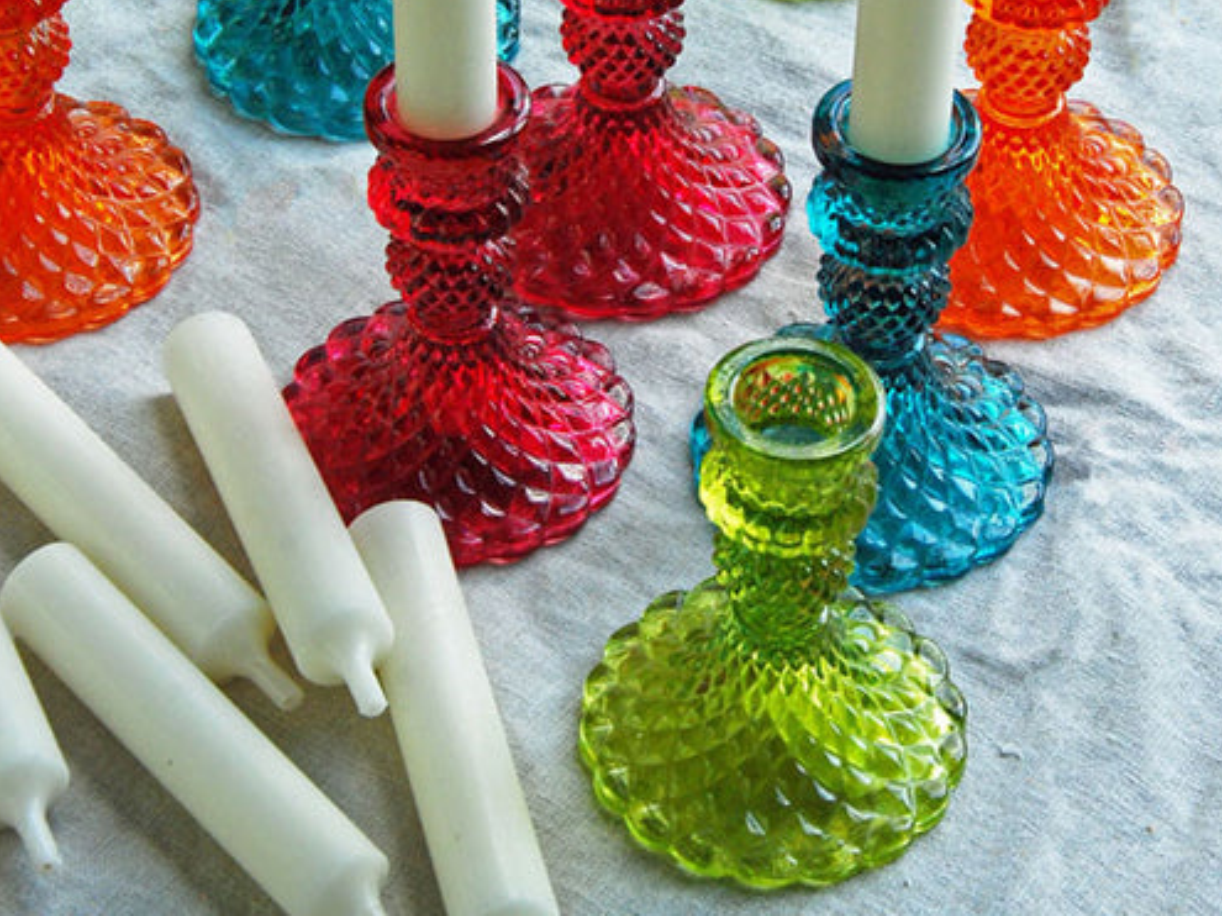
The estimated length of the glass candle holder near (778, 653) is 112 mm.
Along its longest axis, the red glass candle holder near (460, 356) measures 110 mm.
A grasp on the red glass candle holder near (460, 356) requires a jaw opening of about 70 mm.
Along the camera's viewing axis, the red glass candle holder near (460, 356) is 929 mm out.
The span of the blue glass candle holder near (926, 374) from edge to edge is 68 mm.
The glass candle holder near (778, 653) is approximately 69 mm in width.
